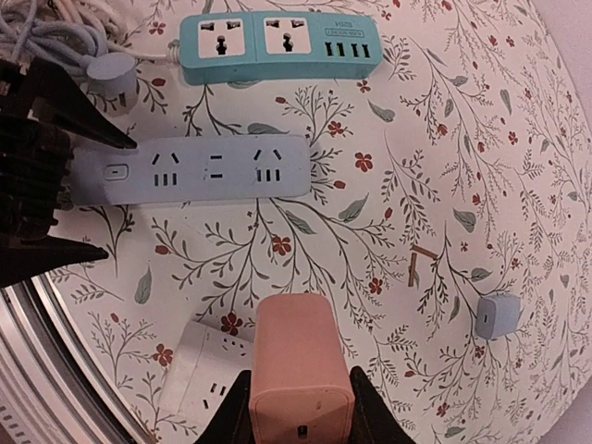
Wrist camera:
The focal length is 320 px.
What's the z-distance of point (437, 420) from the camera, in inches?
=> 10.9 inches
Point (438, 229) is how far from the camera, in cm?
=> 27.1 centimetres
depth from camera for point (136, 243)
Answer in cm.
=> 21.8 centimetres
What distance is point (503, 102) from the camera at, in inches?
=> 11.5 inches
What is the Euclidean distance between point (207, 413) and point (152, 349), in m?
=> 0.077 metres
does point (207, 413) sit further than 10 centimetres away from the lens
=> yes
